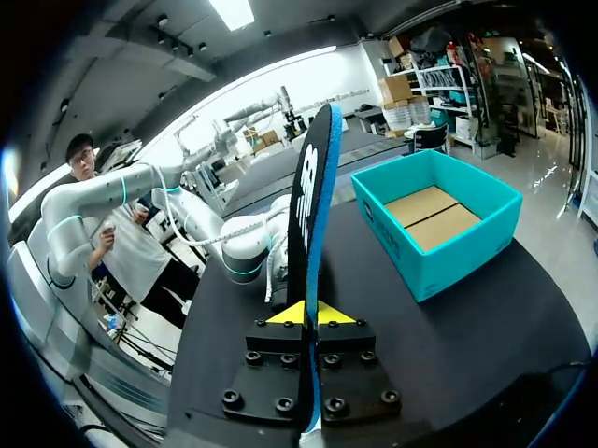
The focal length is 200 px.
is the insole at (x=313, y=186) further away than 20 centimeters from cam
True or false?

false

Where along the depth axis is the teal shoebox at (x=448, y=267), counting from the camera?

about 27.1 centimeters

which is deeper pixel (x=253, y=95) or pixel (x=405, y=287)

pixel (x=253, y=95)

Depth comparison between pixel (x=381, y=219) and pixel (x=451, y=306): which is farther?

pixel (x=381, y=219)

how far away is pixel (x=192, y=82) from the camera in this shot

about 299.3 centimeters

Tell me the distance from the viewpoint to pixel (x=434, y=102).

about 252.7 centimeters

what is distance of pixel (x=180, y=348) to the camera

about 41.3 centimeters

